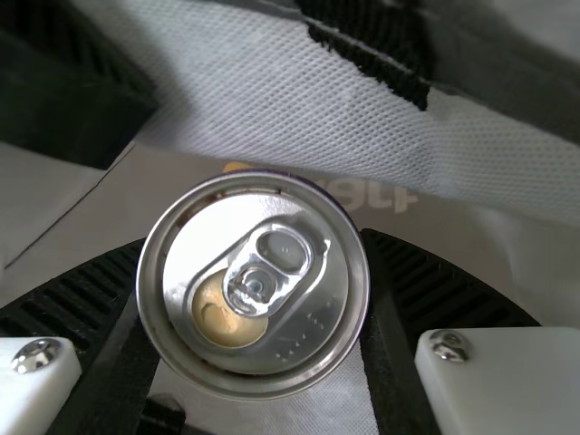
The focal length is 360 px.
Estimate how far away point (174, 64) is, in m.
0.08
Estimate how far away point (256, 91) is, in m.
0.08
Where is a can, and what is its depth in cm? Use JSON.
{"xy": [252, 272], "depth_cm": 8.4}
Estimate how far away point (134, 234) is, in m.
0.18
